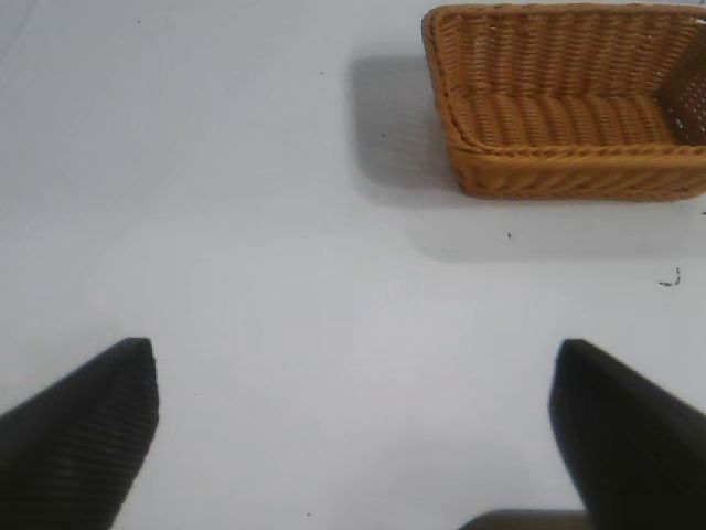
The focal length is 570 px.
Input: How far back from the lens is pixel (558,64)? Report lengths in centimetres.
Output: 49.2cm
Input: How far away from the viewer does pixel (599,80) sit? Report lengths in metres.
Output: 0.504m
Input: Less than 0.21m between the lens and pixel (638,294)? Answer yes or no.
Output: no
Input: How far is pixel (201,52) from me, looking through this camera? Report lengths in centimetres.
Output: 51.7cm
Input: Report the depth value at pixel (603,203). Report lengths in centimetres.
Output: 44.3cm
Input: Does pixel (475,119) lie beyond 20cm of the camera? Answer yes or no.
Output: yes
